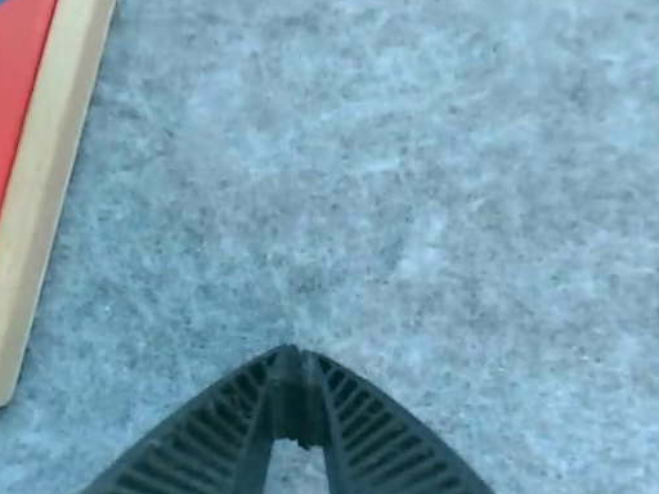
### What depth would a depth sensor at the camera report for the surface at (74, 236)?
14.2cm

### distance camera the surface at (247, 420)
10.1cm

### Along the viewing direction, how far away is the surface at (322, 232)?
13.8cm

### How far does the surface at (3, 41) lie from the point of view of this shot?
14.1cm

### How far into the scene is the surface at (137, 427), counting from the camera?
13.3cm

### Not the pixel distance, the real one: how far is the surface at (3, 41) from the surface at (173, 210)?
5.7cm

### How far is the surface at (173, 210) from me, looking through this camera?
14.1cm

